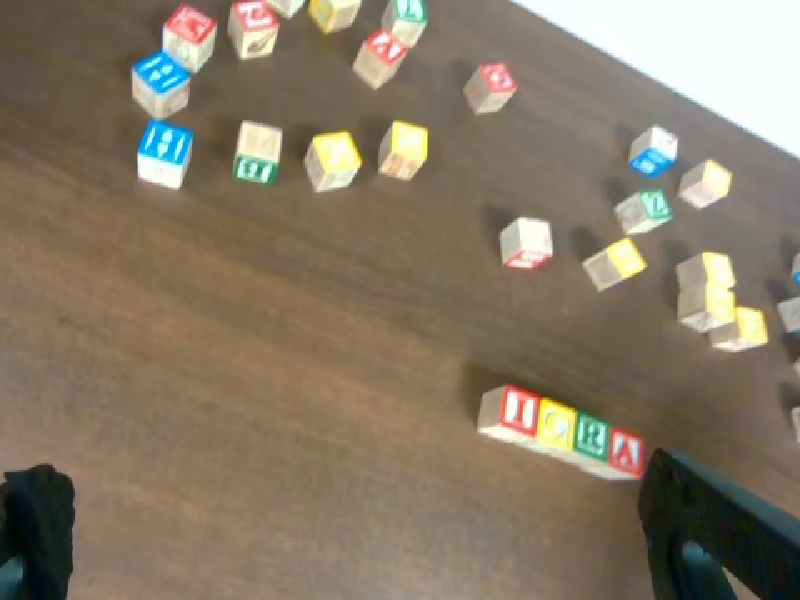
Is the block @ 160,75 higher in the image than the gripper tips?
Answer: yes
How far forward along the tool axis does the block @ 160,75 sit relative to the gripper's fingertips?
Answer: approximately 13.6in
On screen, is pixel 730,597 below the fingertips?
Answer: yes
